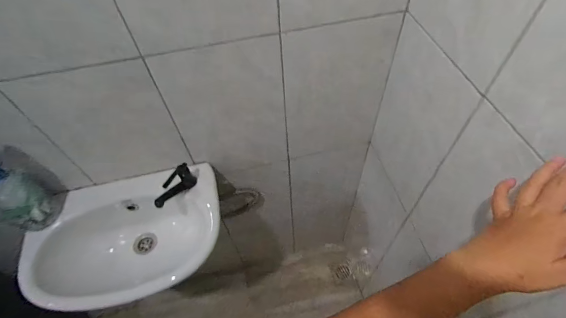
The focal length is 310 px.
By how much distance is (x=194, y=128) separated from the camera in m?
0.755

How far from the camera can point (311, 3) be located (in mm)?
554

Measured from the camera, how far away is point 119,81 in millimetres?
612

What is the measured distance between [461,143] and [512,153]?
0.108 m

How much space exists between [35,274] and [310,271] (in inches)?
42.24

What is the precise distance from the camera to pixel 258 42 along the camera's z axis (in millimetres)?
582

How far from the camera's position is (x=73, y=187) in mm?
802

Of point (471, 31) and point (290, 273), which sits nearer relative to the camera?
point (471, 31)

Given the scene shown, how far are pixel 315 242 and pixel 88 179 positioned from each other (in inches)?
39.76

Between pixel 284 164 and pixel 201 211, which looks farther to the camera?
pixel 284 164

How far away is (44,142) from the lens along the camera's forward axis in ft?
2.318

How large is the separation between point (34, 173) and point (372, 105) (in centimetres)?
81.7

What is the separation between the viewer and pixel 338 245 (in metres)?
1.509

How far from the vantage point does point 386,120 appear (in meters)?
0.791

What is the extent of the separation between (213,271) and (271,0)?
1.143m

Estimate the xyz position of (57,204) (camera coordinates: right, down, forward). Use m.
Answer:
(-0.547, 0.109, 0.754)

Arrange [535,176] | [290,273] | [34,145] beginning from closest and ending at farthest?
[535,176] < [34,145] < [290,273]

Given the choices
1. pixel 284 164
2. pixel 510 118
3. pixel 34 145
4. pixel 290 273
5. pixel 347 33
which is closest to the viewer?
pixel 510 118

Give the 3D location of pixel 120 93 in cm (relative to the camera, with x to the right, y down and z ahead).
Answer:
(-33.3, -13.5, 63.6)

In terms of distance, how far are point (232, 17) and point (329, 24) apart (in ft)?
0.600

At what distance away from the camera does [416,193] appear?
713 mm

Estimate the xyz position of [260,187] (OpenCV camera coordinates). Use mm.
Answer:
(-73, 93, 997)

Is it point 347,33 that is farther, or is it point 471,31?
point 347,33
